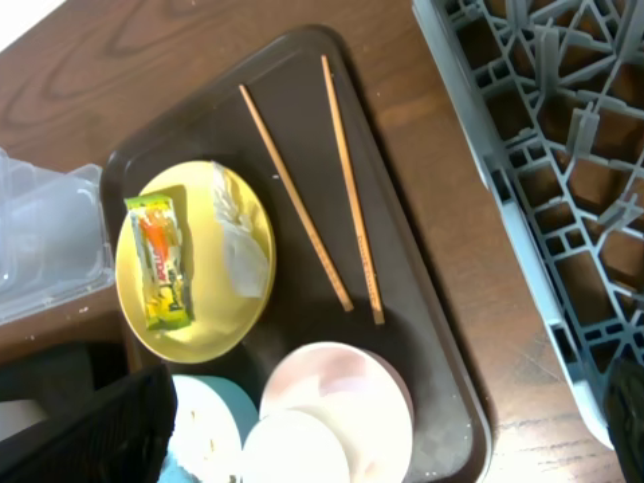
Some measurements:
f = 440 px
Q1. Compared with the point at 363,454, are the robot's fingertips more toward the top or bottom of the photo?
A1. The robot's fingertips are nearer the top of the photo than the point at 363,454.

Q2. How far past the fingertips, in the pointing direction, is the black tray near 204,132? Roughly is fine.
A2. 36 cm or so.

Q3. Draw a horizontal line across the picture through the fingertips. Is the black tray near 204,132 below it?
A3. No.

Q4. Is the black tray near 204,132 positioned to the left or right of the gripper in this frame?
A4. Confirmed: left.

